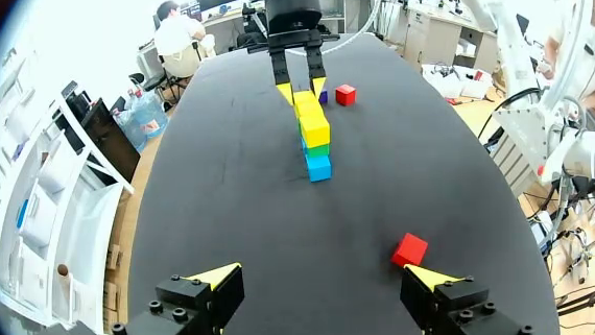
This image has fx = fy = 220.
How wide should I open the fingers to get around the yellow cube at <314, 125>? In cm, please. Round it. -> Approx. 3 cm.
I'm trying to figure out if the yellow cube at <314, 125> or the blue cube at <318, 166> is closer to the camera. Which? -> The yellow cube.
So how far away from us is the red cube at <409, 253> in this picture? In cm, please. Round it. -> Approx. 23 cm.
